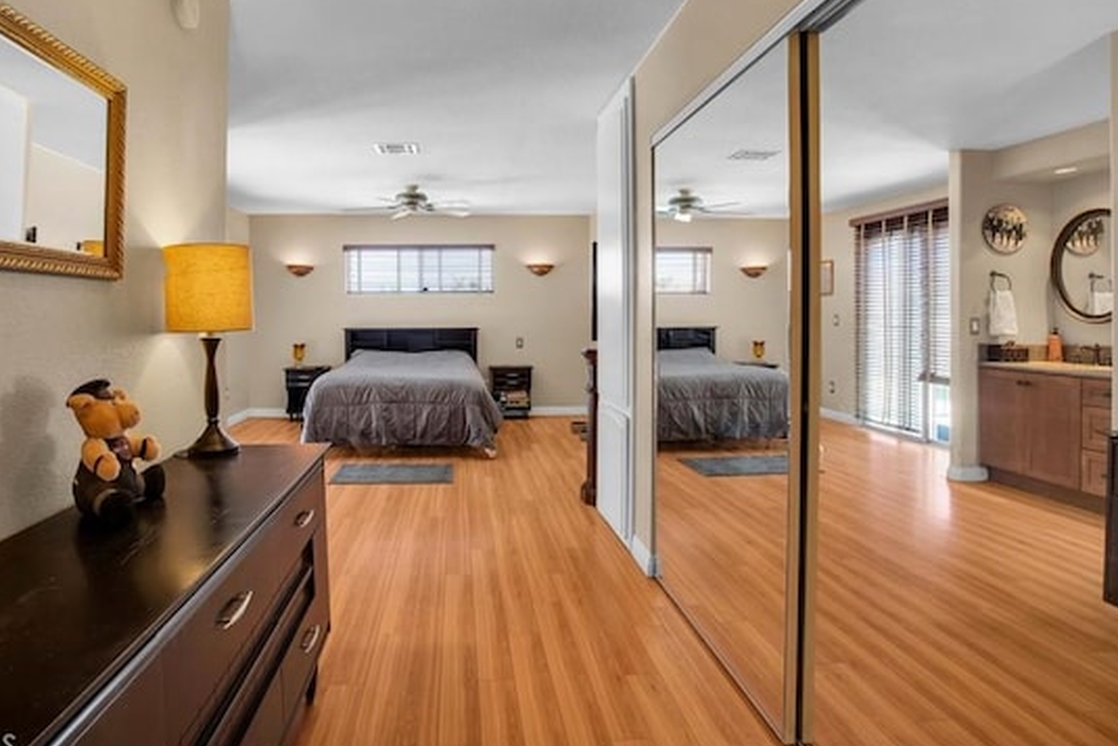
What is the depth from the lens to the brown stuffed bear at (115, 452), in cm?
124.7
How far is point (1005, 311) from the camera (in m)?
2.156
